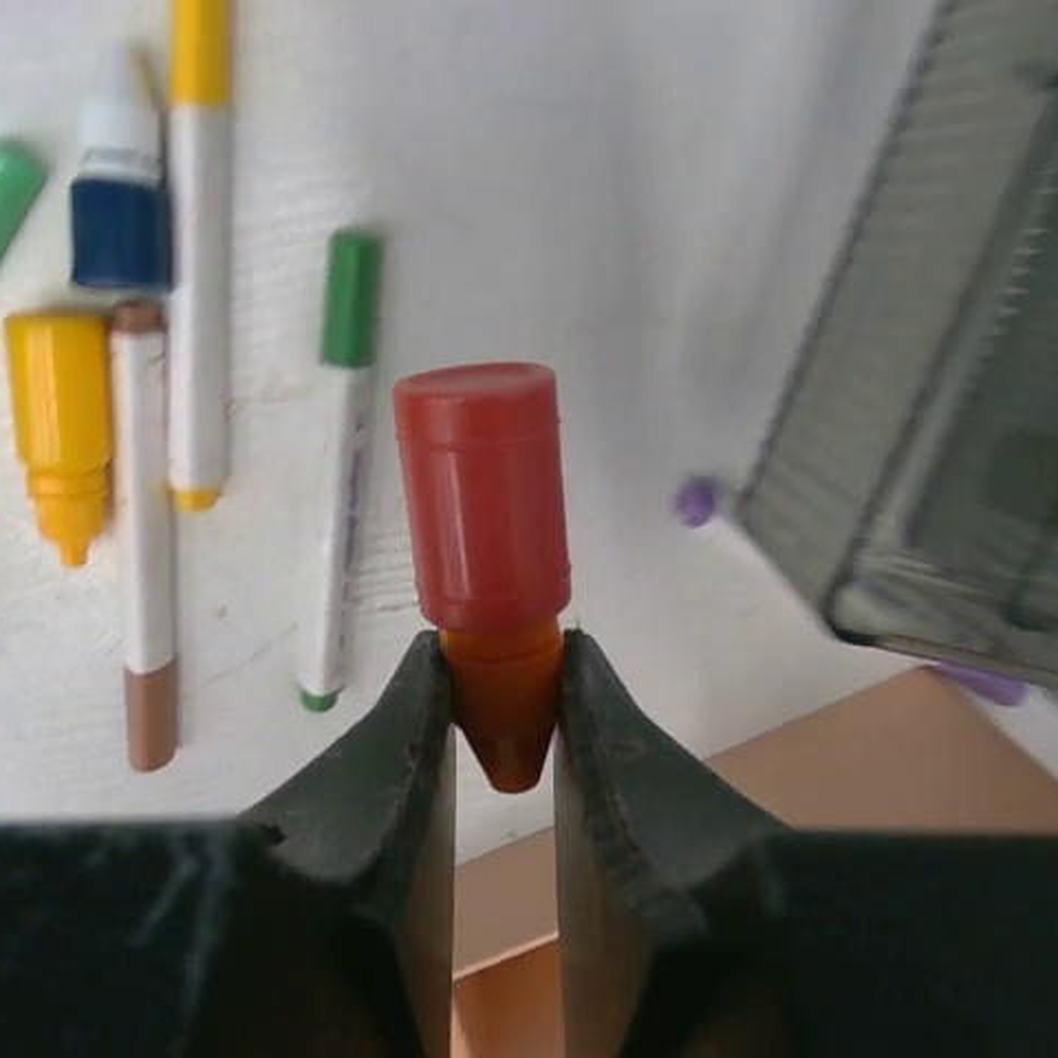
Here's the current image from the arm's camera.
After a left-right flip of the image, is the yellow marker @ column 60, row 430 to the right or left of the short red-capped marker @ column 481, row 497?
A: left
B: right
B

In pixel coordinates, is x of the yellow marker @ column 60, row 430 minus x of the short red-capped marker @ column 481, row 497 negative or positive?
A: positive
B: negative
B

